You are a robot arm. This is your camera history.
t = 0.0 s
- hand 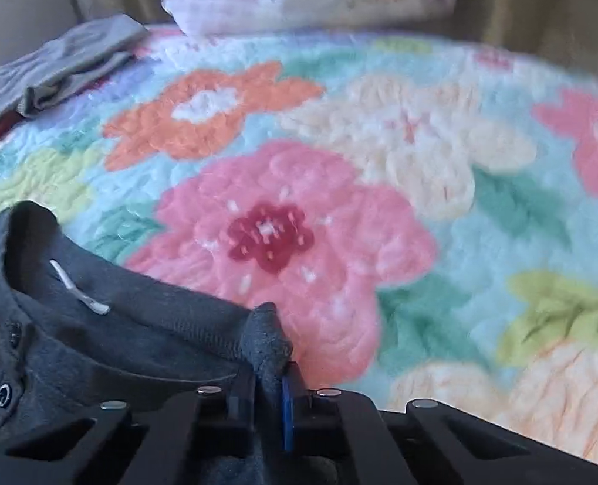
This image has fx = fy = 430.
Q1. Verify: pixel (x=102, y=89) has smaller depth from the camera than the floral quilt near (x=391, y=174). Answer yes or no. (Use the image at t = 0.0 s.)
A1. no

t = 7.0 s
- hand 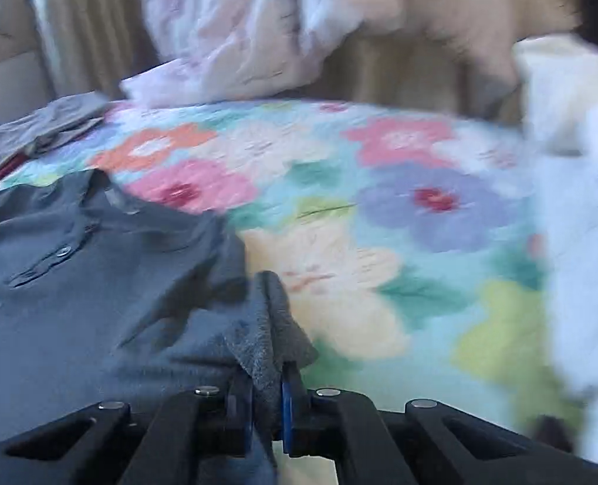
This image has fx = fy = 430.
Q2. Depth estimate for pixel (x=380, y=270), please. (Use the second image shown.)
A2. roughly 33.8 centimeters

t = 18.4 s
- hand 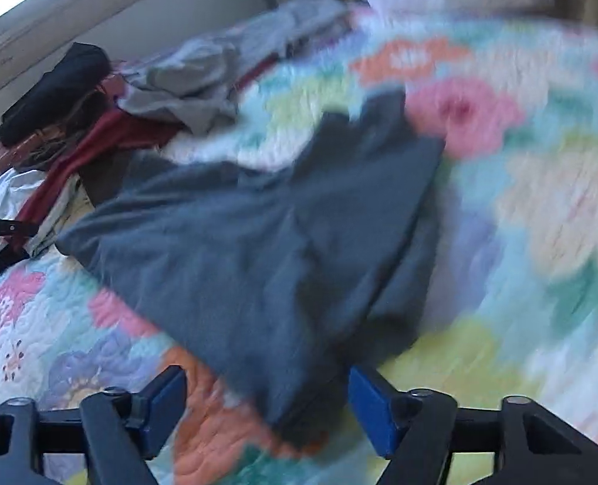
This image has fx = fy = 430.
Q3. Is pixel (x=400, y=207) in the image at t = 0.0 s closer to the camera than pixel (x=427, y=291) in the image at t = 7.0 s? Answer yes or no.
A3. yes

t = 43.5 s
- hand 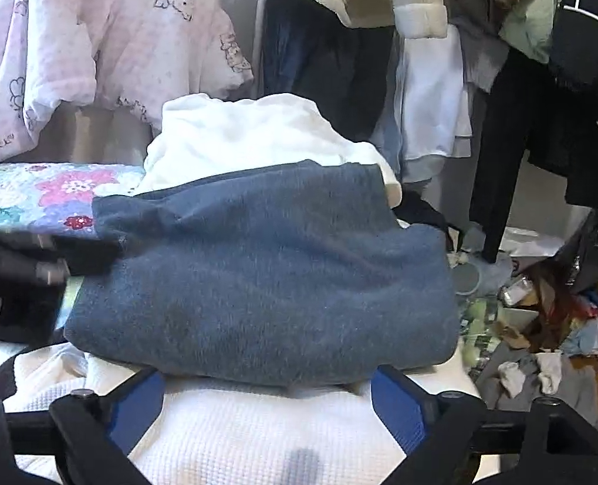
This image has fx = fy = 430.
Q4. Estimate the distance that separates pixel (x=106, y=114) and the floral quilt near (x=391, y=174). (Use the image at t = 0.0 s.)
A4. roughly 28.5 centimeters

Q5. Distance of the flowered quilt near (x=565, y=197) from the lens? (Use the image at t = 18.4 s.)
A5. roughly 33.8 centimeters

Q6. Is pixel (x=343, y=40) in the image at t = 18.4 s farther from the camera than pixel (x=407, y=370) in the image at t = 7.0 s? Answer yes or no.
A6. yes

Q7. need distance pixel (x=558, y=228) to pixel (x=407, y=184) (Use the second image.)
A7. roughly 17.9 centimeters

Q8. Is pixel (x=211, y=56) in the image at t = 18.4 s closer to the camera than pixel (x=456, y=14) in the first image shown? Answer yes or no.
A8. no

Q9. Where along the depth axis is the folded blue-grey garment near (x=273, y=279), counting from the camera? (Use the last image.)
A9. roughly 27.4 centimeters

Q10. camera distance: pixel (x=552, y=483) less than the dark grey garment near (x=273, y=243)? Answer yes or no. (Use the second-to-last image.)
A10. yes

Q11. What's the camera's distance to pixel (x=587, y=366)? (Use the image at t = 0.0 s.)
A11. roughly 15.6 centimeters

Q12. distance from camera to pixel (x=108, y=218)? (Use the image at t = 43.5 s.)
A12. roughly 30.7 centimeters

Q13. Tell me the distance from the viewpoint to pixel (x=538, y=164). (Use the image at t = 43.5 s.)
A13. roughly 117.0 centimeters

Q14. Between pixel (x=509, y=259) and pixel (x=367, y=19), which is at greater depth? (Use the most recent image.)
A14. pixel (x=509, y=259)

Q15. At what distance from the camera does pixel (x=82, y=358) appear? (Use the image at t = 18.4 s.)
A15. roughly 38.1 centimeters

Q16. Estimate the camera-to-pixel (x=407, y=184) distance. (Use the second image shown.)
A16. roughly 45.3 centimeters

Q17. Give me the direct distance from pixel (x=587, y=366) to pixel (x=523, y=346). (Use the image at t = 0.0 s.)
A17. roughly 3.3 centimeters

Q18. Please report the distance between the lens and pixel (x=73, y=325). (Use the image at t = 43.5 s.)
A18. roughly 22.8 centimeters

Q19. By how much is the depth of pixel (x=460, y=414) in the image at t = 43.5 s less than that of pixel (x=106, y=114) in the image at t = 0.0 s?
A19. 30.4 centimeters

